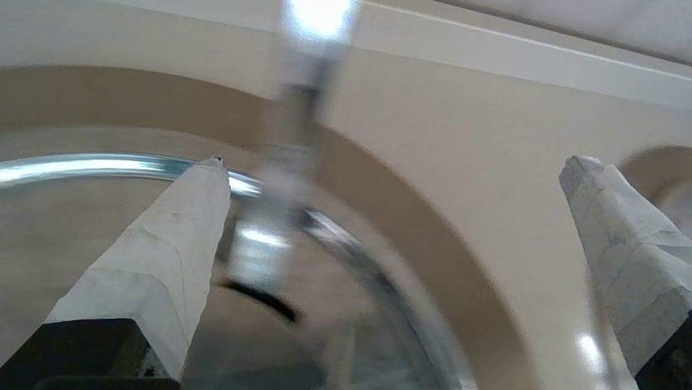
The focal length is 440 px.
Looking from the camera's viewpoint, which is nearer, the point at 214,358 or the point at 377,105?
the point at 214,358

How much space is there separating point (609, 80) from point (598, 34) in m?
0.03

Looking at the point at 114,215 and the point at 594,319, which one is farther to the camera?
the point at 594,319

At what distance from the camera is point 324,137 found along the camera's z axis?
20.0 cm

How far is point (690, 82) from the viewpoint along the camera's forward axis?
295mm

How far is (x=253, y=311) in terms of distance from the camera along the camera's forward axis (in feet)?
0.52

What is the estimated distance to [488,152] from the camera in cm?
23.4

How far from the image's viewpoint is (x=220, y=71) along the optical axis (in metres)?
0.20

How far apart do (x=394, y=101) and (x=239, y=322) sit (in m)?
0.13

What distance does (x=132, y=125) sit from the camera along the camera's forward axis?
17.0cm

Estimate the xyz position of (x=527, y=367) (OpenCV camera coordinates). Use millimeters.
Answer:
(76, 72, 182)

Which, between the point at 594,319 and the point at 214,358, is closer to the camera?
the point at 214,358

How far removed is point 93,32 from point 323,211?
0.12 meters

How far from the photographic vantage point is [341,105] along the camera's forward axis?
21.4 centimetres

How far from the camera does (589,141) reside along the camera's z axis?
10.54 inches

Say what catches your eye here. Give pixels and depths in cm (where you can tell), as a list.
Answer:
- blurred handle (303, 116)
- flange (362, 261): 17.7 cm

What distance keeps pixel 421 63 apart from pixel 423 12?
0.094 ft

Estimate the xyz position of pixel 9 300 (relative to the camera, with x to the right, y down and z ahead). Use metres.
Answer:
(-0.102, 0.032, 0.135)
